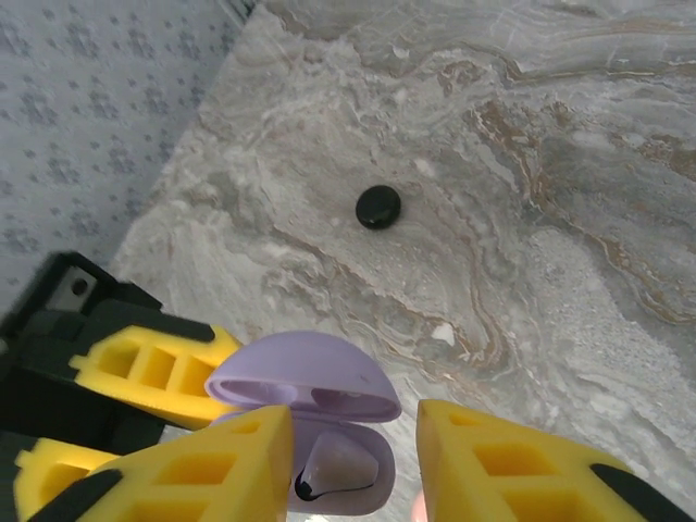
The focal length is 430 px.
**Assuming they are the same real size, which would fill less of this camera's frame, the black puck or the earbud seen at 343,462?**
the black puck

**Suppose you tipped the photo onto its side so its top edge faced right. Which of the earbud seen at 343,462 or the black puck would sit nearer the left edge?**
the earbud

